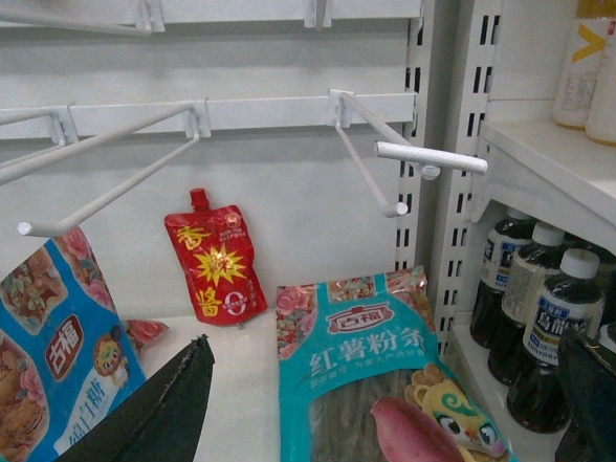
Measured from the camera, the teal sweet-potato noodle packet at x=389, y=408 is 14.3 inches away.
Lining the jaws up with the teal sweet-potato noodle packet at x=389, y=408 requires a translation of 1.3 inches to the right and 8.9 inches down.
